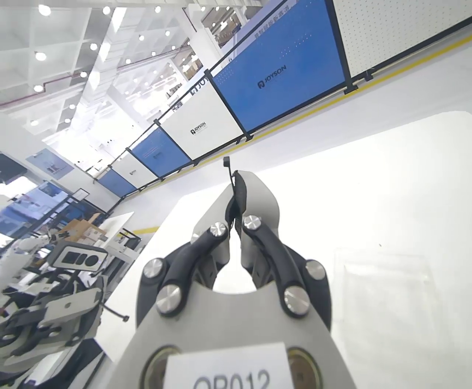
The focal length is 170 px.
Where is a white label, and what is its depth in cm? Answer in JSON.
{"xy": [253, 366], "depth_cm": 4.4}
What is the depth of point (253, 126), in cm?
221.0
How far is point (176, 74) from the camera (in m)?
4.90
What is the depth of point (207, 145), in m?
2.60
